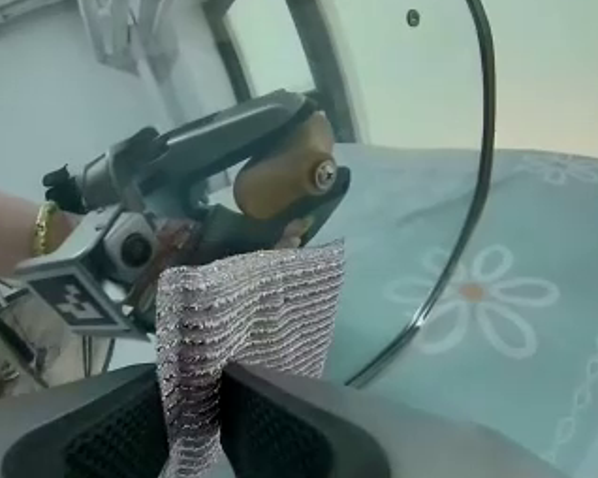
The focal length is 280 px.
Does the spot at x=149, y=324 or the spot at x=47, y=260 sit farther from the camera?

spot at x=149, y=324

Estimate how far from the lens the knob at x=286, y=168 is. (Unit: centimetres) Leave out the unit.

14

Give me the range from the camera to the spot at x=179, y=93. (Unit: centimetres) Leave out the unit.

216

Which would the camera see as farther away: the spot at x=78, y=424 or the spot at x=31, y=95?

spot at x=31, y=95

